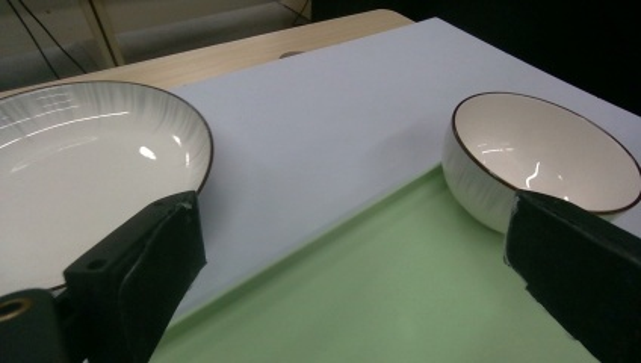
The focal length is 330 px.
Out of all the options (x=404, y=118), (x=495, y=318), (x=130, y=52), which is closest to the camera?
(x=495, y=318)

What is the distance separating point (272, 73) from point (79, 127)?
180 millimetres

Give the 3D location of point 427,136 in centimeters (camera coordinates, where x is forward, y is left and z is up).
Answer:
(30.4, -9.9, 4.2)

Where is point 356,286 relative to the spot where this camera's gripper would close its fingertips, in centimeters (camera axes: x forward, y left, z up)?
(8.4, -1.2, -5.6)

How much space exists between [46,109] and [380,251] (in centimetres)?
26.9

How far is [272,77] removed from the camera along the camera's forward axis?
1.115 feet

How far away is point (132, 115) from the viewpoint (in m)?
0.261

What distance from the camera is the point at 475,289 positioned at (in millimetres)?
204

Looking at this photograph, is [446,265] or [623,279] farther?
[446,265]

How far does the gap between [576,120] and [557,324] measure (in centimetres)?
14.3

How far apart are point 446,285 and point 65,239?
0.768 ft

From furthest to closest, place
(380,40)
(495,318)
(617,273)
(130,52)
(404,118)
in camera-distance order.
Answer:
(130,52) → (380,40) → (404,118) → (495,318) → (617,273)

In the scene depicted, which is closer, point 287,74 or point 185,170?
point 185,170

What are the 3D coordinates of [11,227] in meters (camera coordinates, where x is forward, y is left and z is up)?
(0.197, 0.187, -0.028)

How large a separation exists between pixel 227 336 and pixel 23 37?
4.295ft

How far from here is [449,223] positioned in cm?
23.7

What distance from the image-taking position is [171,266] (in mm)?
73

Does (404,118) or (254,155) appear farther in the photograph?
(404,118)

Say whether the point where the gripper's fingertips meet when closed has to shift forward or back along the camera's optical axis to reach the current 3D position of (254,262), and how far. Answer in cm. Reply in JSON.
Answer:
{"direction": "forward", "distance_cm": 9.2}

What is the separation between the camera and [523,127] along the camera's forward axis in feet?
0.837

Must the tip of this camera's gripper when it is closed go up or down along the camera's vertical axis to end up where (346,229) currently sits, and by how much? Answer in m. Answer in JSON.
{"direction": "down", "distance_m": 0.024}

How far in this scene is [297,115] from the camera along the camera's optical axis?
0.304m

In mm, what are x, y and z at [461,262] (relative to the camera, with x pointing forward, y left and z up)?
(216, -93, -53)

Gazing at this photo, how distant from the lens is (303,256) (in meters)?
0.201

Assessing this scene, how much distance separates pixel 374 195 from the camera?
0.822 ft

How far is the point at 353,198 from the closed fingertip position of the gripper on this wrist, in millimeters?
134

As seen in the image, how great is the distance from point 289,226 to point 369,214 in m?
0.056
